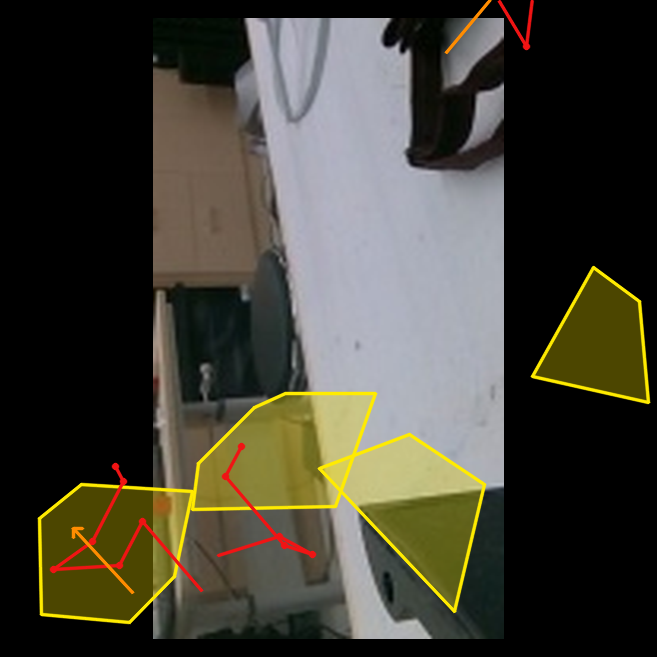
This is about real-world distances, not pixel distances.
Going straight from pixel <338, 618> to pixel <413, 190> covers 2.368 m.
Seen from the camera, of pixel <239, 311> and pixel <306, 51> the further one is pixel <239, 311>.
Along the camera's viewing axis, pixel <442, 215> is 0.290 m out.
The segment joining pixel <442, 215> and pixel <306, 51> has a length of 0.242 m.
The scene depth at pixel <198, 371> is 2.723 m.
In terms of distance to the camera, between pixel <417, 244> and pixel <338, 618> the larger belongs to pixel <338, 618>.
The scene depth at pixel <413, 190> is 0.314 m.
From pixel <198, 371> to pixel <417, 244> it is 2.476 m.
